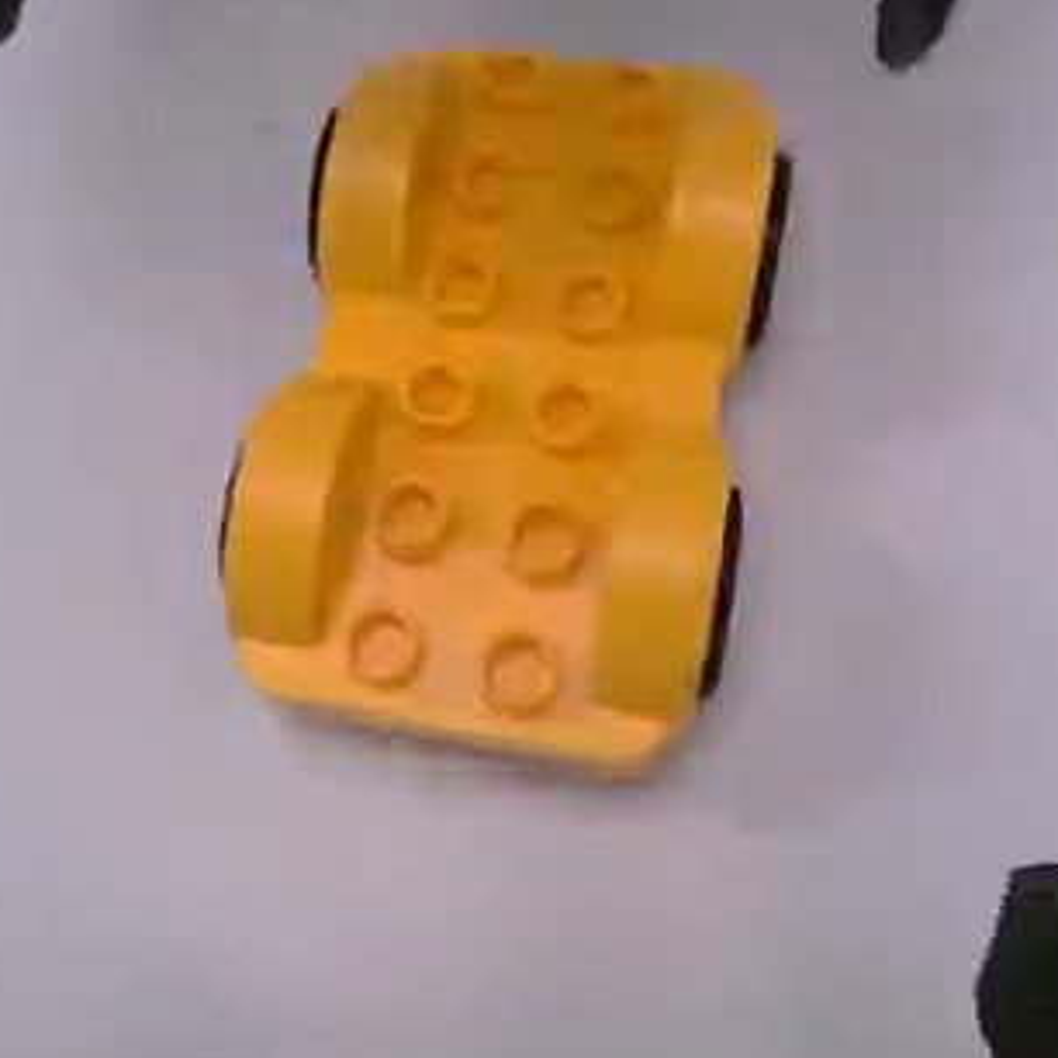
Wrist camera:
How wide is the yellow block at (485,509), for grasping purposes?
49 millimeters
